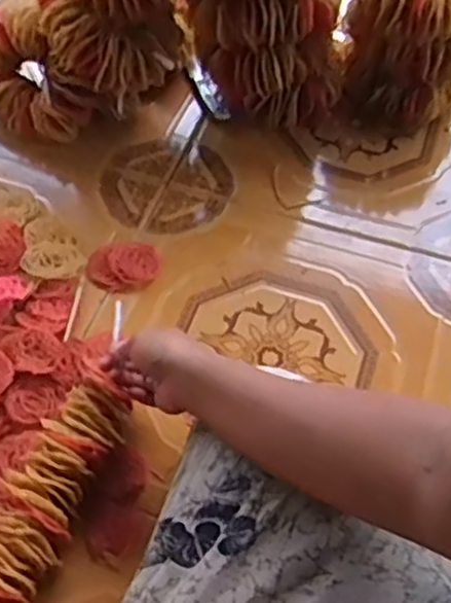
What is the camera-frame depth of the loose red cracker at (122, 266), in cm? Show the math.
Edge pixels: (84, 270), (160, 264)
True span across the line of sight ≈ 8.8 cm
Span in the image = √((160 - 84)² + (270 - 264)²) = 76 px
Focal length ≈ 720 px
Distance = focal length · true span / span in the image = 720 · 8.8 / 76 = 83.4 cm
